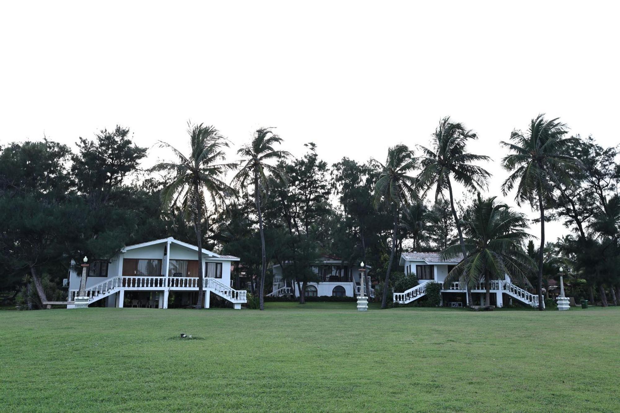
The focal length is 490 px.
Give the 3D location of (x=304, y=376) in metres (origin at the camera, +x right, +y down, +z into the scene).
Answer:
(-0.08, 2.58, 7.36)

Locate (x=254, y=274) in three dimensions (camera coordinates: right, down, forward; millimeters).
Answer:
(-4980, 6043, 43312)

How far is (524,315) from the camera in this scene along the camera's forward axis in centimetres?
2134

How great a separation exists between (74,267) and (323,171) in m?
23.3

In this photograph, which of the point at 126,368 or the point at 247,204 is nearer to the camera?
the point at 126,368

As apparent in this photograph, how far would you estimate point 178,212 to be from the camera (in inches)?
1607

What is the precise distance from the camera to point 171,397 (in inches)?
245

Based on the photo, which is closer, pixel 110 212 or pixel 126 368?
pixel 126 368

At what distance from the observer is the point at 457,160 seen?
103 feet

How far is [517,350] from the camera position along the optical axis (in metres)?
10.1

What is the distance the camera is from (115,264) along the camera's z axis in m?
31.5

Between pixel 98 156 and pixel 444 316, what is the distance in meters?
25.4

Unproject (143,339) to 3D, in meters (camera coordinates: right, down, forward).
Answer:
(-3.80, 3.03, 11.09)

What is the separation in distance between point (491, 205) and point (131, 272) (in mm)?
23801

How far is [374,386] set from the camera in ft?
22.5

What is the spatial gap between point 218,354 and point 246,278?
129ft

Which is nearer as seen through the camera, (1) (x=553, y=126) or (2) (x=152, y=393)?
(2) (x=152, y=393)

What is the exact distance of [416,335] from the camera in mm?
12461

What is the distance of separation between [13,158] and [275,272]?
93.4 ft

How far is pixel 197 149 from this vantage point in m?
29.5

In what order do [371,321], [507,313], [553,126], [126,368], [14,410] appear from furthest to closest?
[553,126]
[507,313]
[371,321]
[126,368]
[14,410]

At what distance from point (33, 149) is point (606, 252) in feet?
131

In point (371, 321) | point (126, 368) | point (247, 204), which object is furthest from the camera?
point (247, 204)
